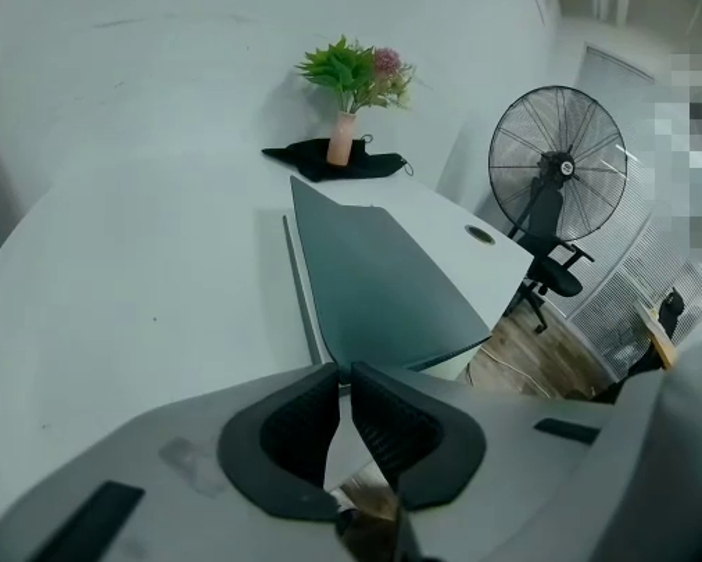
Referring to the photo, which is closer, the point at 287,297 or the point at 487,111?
the point at 287,297

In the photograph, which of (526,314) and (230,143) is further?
(526,314)

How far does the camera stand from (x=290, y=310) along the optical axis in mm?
153

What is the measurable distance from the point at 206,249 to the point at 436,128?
3.226 ft

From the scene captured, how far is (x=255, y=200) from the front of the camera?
25.7cm

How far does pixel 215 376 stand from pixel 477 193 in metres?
1.904

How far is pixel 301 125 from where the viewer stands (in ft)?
1.471

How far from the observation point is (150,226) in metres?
0.172

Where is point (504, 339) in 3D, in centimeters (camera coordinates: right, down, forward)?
(100.0, 39.8, 120.6)

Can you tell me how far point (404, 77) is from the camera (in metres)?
0.344

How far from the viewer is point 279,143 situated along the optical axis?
1.473ft

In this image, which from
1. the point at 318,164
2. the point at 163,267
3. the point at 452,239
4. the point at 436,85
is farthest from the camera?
the point at 436,85

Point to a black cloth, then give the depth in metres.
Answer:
(317, 161), 0.372 metres

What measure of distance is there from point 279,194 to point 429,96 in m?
0.758

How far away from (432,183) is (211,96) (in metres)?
1.020

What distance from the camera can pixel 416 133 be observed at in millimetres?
699

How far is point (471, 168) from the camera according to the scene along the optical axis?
1.146 metres

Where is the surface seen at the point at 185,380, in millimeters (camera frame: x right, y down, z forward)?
(-95, 60, 97)
